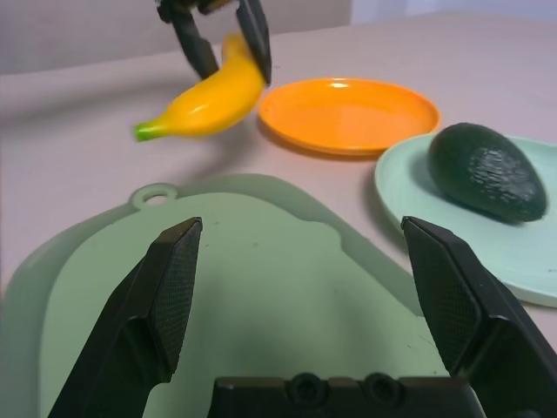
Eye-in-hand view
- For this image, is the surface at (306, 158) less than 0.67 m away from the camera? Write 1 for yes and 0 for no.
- 1
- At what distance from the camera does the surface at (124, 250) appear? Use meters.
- The depth is 0.227 m.
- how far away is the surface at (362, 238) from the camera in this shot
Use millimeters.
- Depth: 236 mm.
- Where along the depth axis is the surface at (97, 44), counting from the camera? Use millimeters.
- Roughly 719 mm from the viewpoint.
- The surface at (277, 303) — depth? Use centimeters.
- Somewhere near 19.4 cm.
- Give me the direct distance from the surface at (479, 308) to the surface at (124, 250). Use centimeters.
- Roughly 20.9 cm.
